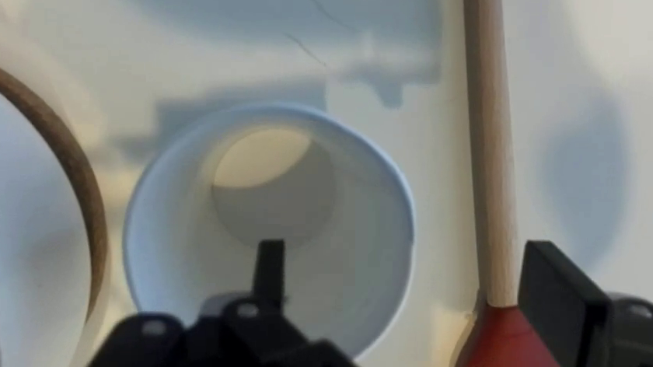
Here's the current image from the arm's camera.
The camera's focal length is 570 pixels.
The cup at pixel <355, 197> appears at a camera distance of 0.27 m.
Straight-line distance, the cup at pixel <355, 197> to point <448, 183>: 0.05 m.
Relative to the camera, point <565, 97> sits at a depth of 0.28 m.
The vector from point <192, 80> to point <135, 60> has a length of 0.03 m.
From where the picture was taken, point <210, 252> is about 0.27 m away.
